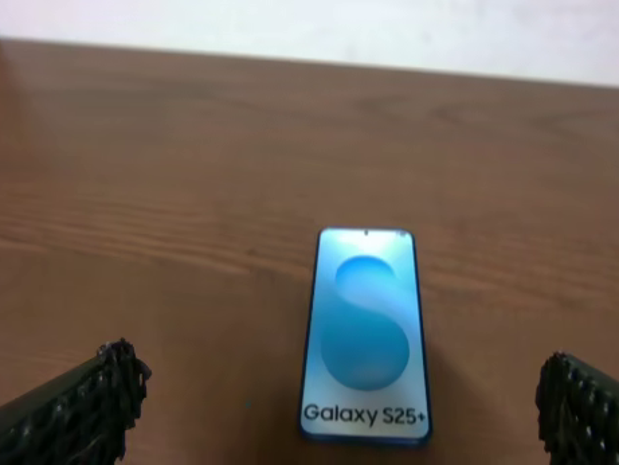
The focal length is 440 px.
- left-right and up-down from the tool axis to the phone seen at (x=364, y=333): 1.6 cm right and 11.3 cm down
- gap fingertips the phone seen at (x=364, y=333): 18.7 cm
